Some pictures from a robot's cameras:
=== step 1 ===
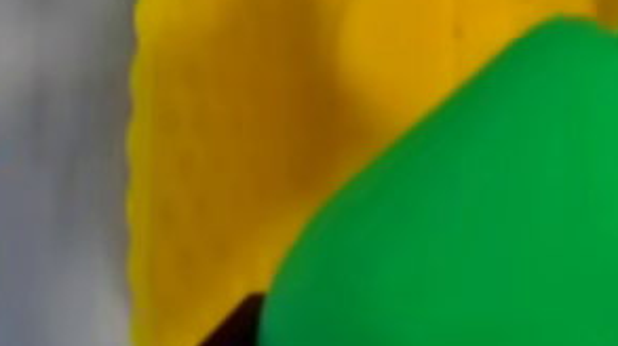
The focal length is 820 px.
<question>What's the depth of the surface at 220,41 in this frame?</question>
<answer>0.253 metres.</answer>
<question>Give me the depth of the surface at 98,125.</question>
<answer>0.331 metres.</answer>
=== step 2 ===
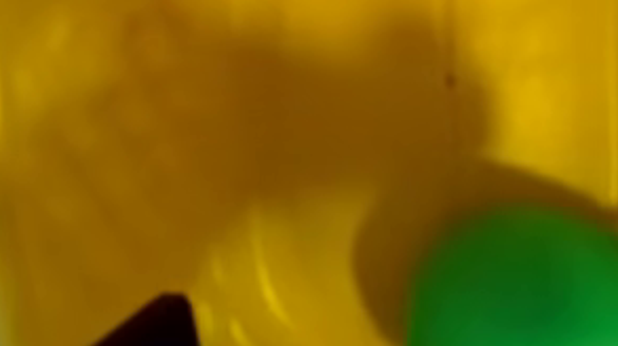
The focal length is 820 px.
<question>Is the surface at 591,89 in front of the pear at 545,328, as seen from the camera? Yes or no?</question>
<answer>No.</answer>
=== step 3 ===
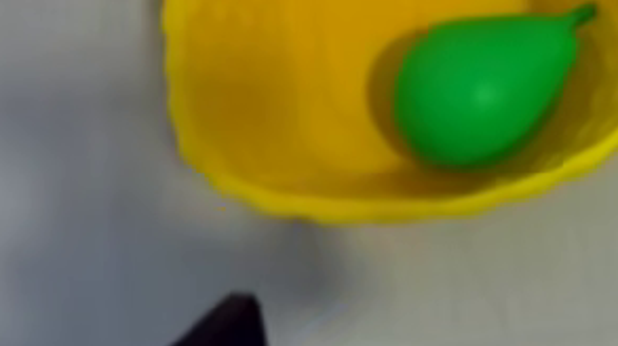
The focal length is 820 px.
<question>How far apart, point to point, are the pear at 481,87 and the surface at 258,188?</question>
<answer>0.106 metres.</answer>
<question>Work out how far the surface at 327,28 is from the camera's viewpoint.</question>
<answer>0.406 metres.</answer>
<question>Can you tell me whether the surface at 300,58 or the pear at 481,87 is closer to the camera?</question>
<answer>The pear at 481,87.</answer>
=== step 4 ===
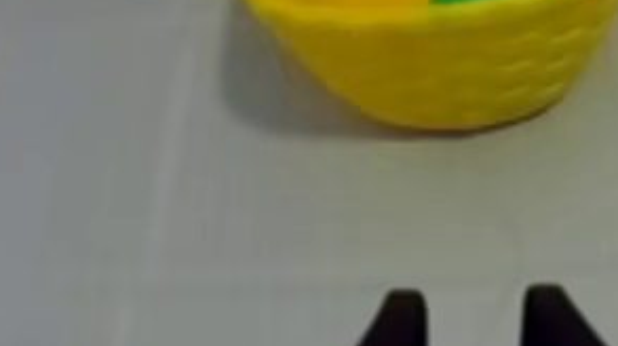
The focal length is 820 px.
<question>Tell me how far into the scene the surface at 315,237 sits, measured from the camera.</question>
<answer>0.423 metres.</answer>
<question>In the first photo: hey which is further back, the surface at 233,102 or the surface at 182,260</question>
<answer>The surface at 233,102.</answer>
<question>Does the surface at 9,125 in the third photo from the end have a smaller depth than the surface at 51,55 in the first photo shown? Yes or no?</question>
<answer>Yes.</answer>
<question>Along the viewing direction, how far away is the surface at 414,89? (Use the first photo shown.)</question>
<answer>0.316 metres.</answer>
